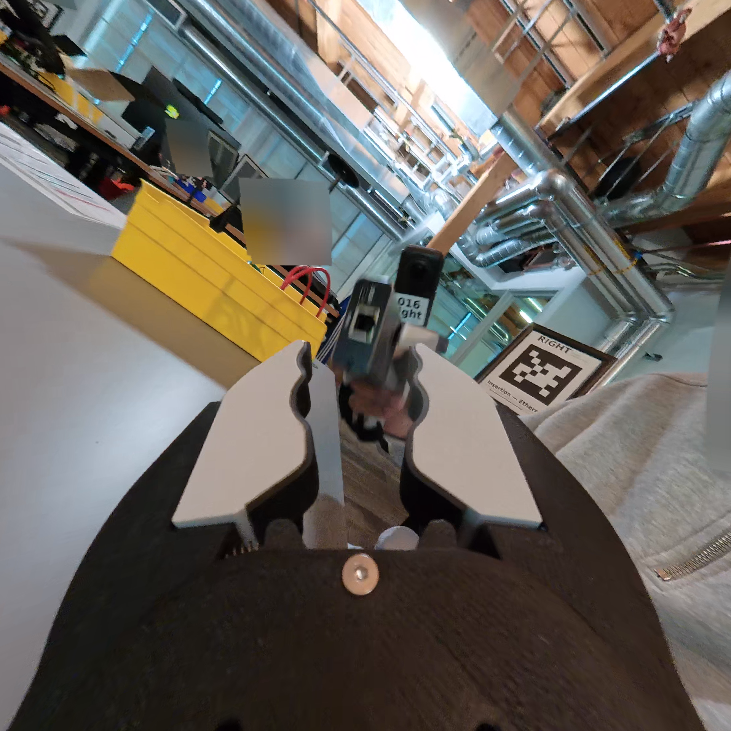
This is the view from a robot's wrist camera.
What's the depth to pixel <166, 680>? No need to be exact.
4 cm.

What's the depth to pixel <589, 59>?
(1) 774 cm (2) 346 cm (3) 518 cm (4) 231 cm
(4) 231 cm

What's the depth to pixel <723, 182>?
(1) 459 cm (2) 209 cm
(2) 209 cm

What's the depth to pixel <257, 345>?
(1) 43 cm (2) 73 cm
(1) 43 cm

